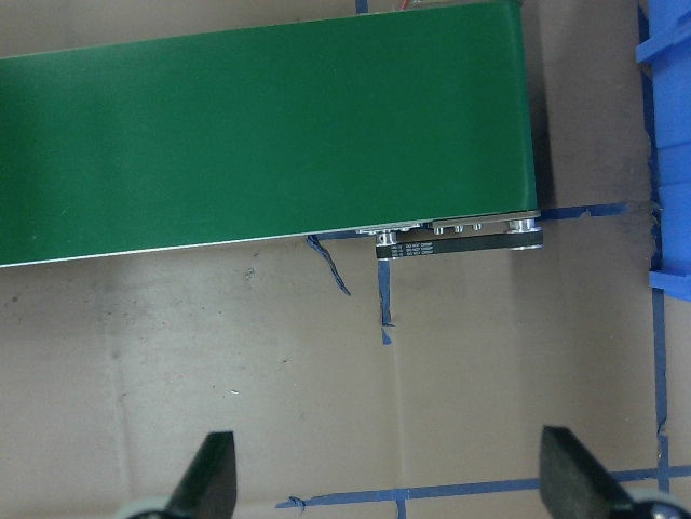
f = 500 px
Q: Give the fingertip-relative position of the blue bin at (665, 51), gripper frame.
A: Right by 23.2 cm / up by 19.7 cm / forward by 23.9 cm.
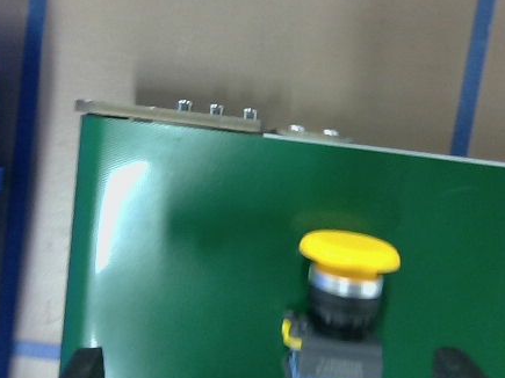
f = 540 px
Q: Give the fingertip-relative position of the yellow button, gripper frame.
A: Right by 4.0 cm / up by 1.0 cm / forward by 7.7 cm.
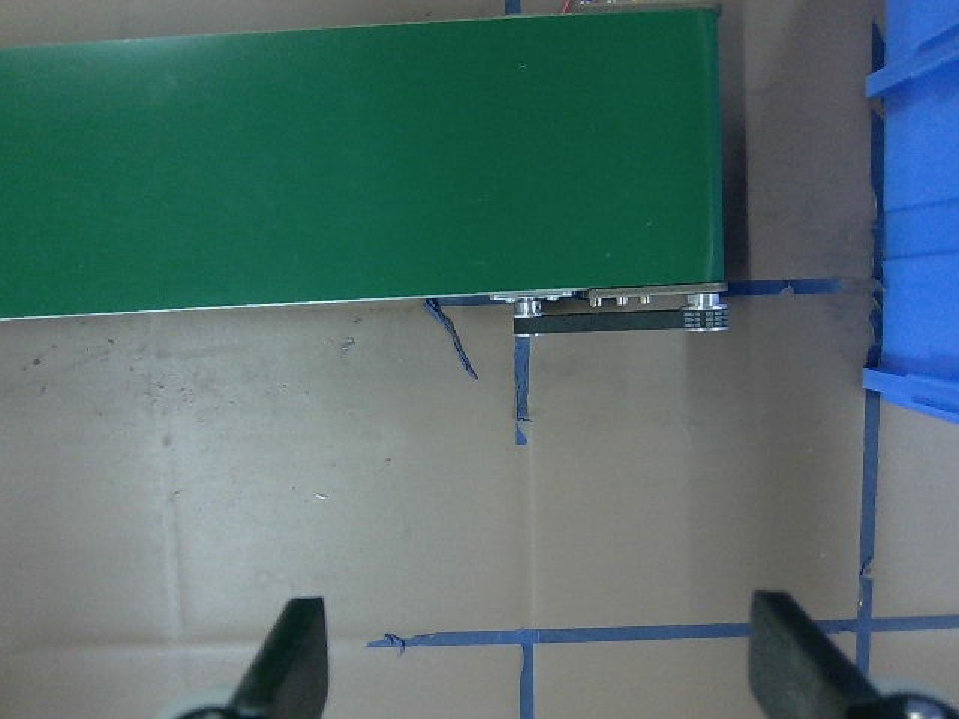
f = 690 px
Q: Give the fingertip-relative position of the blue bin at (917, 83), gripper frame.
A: Right by 24.0 cm / up by 19.6 cm / forward by 25.7 cm.
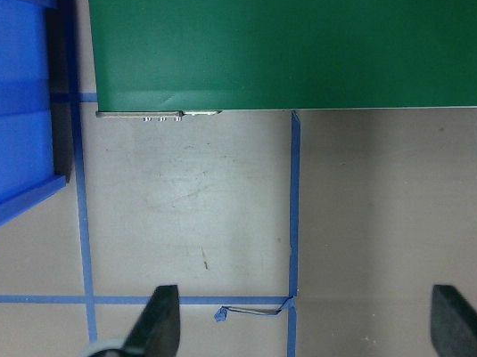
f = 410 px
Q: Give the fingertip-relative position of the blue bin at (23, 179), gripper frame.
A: Left by 25.2 cm / up by 0.0 cm / forward by 23.0 cm.
